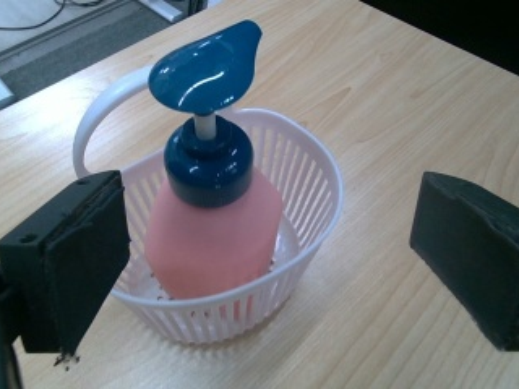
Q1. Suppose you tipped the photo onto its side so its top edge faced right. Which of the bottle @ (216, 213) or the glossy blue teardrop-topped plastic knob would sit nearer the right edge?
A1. The glossy blue teardrop-topped plastic knob

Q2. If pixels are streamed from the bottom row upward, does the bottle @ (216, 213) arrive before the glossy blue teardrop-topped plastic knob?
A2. Yes

